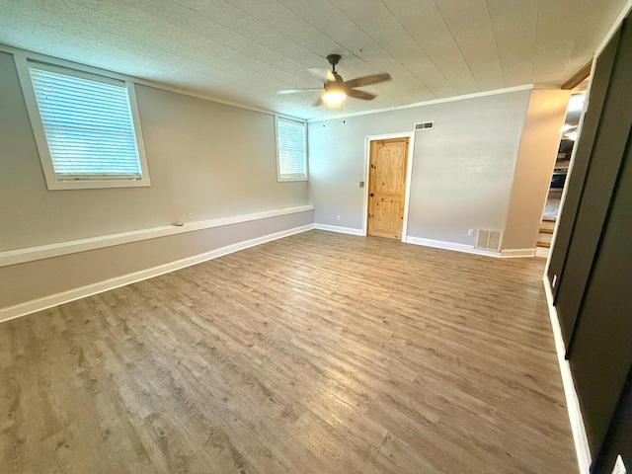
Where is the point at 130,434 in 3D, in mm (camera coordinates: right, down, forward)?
(-1068, 1142, 1395)

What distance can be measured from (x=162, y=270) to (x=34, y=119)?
7.09 ft

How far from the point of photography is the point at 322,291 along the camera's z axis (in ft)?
10.0

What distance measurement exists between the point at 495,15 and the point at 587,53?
155 cm

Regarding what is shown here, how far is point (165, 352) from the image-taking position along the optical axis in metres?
2.05

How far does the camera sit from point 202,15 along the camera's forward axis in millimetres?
1904

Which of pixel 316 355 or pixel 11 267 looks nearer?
pixel 316 355

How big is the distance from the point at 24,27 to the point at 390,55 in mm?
3311

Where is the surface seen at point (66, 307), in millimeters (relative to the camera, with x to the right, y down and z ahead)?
(-2827, 801, 2742)

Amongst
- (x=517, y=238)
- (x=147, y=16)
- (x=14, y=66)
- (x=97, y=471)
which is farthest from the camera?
(x=517, y=238)

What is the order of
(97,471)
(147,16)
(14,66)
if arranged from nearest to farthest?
(97,471) → (147,16) → (14,66)

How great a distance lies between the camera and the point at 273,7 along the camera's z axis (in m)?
1.80

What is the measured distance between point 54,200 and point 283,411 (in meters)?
3.43

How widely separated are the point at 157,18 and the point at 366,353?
3.21 metres

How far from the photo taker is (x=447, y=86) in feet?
11.6

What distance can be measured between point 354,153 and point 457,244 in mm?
2855

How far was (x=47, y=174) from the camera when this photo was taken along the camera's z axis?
2.71 meters

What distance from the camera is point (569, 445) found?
1.30 meters

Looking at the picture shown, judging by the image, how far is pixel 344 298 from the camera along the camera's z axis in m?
2.88

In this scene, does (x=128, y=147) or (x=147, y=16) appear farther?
(x=128, y=147)

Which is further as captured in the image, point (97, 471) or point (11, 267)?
point (11, 267)

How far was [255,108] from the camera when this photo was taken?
468 cm

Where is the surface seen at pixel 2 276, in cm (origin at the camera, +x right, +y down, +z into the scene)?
(-320, 40, 246)
